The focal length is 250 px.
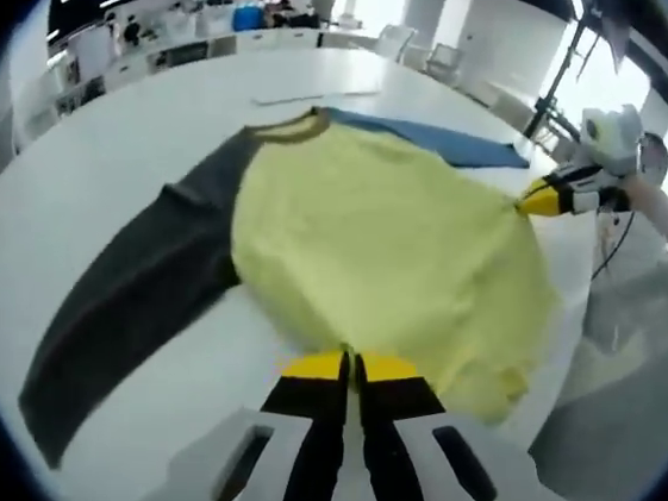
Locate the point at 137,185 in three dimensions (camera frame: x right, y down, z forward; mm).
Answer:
(-239, -76, 229)

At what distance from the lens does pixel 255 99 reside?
0.390 m

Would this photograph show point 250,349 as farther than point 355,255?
No

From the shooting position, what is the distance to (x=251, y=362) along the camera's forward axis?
0.149 meters

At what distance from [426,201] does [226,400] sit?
261 mm

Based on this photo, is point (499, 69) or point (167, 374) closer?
point (167, 374)

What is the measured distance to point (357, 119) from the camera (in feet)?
1.197

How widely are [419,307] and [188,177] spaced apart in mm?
264

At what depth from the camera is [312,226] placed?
0.221m

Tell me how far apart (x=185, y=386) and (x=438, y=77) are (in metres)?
3.895

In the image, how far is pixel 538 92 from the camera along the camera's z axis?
2628 millimetres

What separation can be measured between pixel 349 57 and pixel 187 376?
41.08 inches

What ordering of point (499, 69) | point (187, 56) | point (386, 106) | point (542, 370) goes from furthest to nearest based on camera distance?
point (499, 69) > point (187, 56) > point (386, 106) > point (542, 370)

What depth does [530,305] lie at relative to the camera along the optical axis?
0.619 ft

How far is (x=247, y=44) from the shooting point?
1525mm

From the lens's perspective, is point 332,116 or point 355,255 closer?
point 355,255

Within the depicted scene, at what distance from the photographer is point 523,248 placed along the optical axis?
21.4 cm

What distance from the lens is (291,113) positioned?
364 mm

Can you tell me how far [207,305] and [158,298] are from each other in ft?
0.144

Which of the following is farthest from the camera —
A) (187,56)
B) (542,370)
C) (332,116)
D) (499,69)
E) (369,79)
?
(499,69)

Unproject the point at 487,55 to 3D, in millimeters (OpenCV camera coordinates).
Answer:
(2810, -3668, 2988)

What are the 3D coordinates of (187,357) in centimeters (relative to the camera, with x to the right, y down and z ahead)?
(-10.1, 7.3, 14.1)

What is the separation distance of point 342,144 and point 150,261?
264 millimetres
